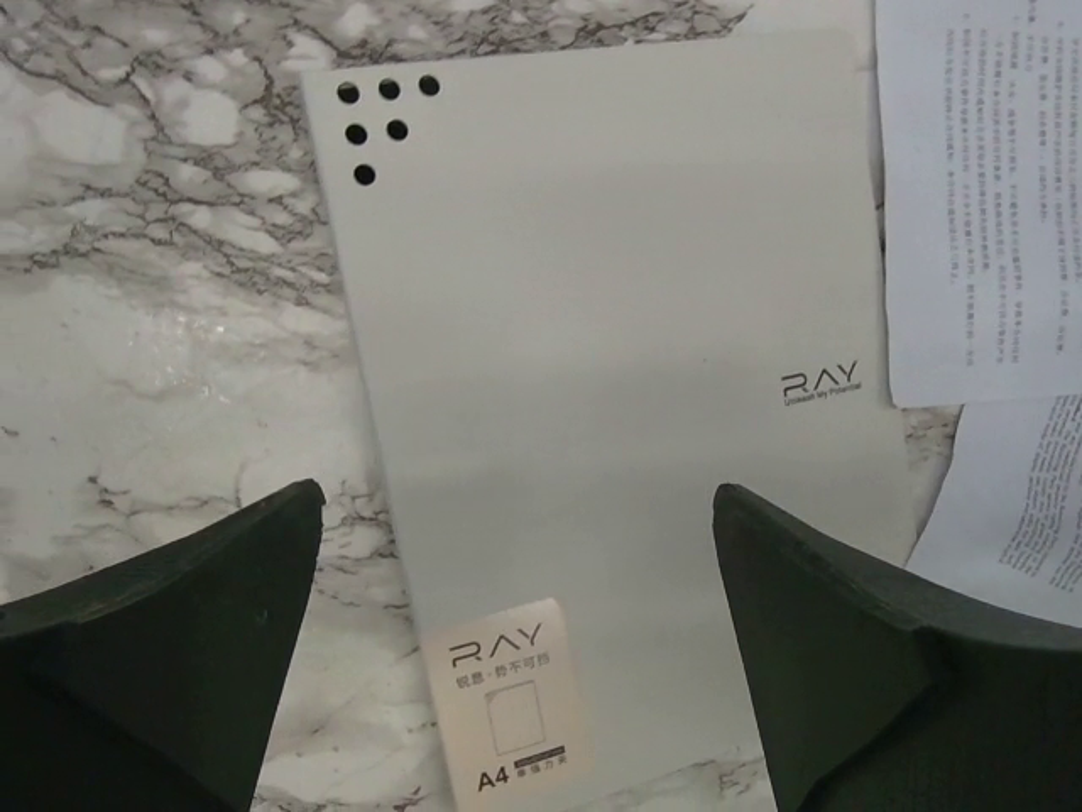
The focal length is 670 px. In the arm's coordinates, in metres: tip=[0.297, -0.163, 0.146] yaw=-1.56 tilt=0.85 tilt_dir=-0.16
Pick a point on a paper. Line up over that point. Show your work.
Paper: at (978, 76)
Spot straight below the gripper: (475, 451)
Offset right in the image ~ 0.236 m
Offset up in the image ~ 0.168 m
Image right, in the arm's axes = (cos(yaw), sin(yaw)) = (cos(-1.56), sin(-1.56)) = (0.011, -1.000)
Image up, in the arm's axes = (-sin(yaw), cos(yaw)) = (1.000, 0.011)
Move = offset right * image right + offset up * image up = 0.236 * (0.011, -1.000) + 0.168 * (1.000, 0.011) = (0.171, -0.234) m
New position = tip + move = (0.297, -0.163) + (0.171, -0.234) = (0.468, -0.397) m
Length of the move = sqrt(0.171**2 + (-0.234)**2) = 0.290 m
Already lined up (within 0.02 m)? 0.290 >= 0.02, so no
